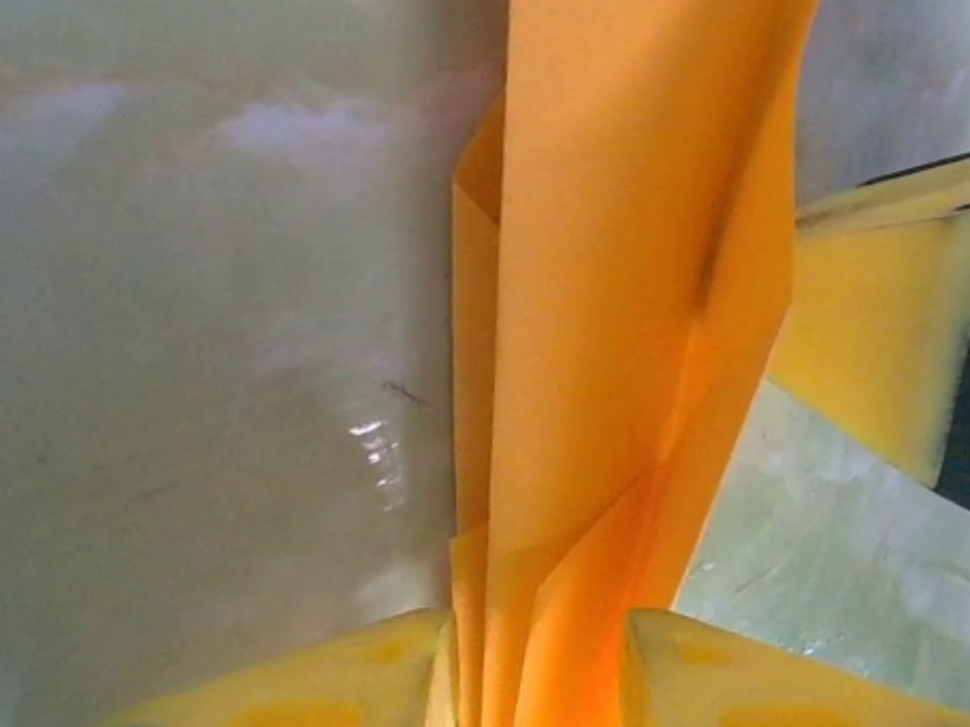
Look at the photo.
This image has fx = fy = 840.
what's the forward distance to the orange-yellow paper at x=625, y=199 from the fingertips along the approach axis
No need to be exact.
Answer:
4 cm along the approach axis.
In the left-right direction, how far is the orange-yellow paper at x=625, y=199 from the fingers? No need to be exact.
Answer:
For the orange-yellow paper at x=625, y=199: 1 cm right.
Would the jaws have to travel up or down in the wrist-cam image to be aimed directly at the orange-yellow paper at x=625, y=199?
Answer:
Shift up, then it points at the orange-yellow paper at x=625, y=199.
